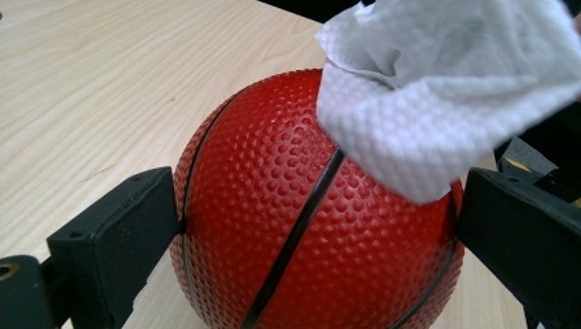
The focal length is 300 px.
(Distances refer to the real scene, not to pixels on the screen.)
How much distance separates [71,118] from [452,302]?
303 mm

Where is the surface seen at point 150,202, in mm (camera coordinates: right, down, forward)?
(-35, 9, 74)

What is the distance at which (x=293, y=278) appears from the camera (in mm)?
73

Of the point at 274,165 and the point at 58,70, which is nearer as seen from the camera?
the point at 274,165

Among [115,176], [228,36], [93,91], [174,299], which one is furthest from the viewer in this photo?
[228,36]

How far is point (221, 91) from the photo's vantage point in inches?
11.09

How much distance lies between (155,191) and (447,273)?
0.086 metres

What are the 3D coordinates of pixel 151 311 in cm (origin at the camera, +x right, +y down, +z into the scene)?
(-7.3, 7.8, 15.6)

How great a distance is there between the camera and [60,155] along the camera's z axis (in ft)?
0.672

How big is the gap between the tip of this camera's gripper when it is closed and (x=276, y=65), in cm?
24.6

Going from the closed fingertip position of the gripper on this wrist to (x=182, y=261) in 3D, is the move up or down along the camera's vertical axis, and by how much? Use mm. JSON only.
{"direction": "down", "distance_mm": 23}

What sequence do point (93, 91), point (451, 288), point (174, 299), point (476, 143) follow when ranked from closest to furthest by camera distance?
point (476, 143), point (451, 288), point (174, 299), point (93, 91)

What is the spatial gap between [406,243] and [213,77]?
0.862 ft

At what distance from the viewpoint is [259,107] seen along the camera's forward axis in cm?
8.7

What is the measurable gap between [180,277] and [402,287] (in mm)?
70

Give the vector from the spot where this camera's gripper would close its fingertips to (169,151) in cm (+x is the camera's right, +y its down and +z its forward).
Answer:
(-10.1, -1.8, 11.1)

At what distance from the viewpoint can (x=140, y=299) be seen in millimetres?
158

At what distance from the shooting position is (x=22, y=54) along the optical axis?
0.263 m

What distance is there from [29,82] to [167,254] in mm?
198

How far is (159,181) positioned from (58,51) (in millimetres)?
288

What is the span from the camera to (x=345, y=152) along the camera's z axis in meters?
0.077

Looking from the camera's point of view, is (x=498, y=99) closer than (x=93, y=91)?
Yes

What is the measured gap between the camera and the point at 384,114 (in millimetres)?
75

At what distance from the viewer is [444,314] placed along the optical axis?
0.185 metres

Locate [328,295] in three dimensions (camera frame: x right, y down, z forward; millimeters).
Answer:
(9, 32, 73)

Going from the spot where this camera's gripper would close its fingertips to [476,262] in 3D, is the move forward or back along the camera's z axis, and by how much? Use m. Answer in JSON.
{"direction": "forward", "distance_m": 0.099}
